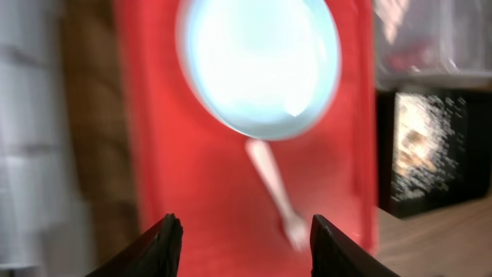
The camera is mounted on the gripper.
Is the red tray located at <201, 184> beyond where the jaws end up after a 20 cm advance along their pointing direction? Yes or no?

no

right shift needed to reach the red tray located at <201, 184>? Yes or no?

no

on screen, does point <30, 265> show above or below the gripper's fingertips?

below

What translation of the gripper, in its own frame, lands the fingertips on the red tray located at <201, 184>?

left by 4.6 cm / down by 8.2 cm / forward by 13.9 cm

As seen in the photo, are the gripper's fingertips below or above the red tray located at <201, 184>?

below

